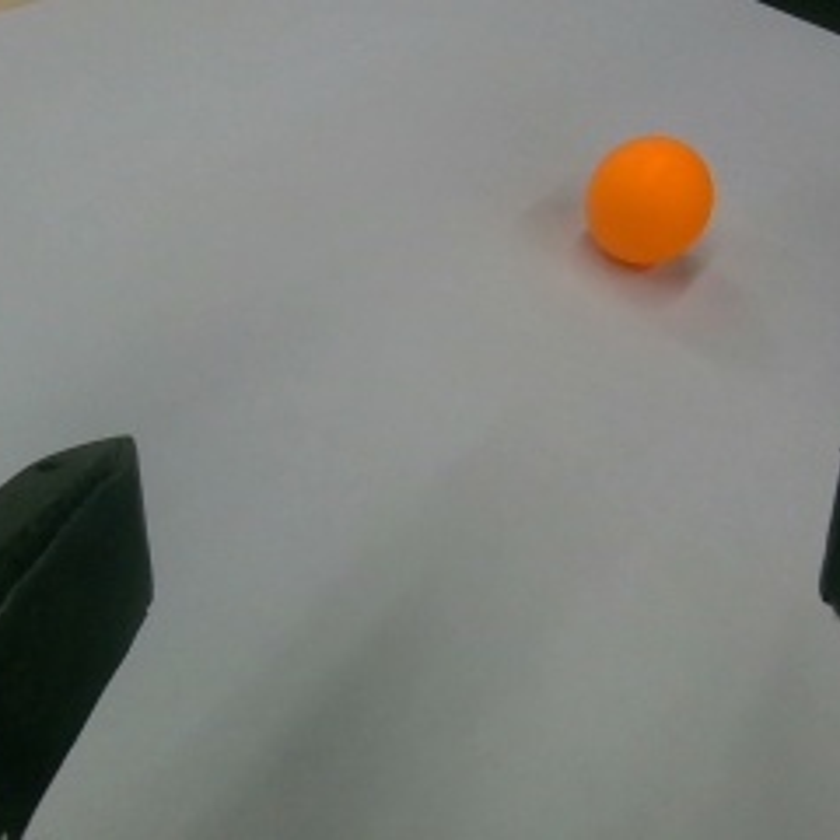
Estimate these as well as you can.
Give me the width of the small round orange plastic ball, please.
around 38 mm

How far away from the viewer does the small round orange plastic ball sit?
around 230 mm

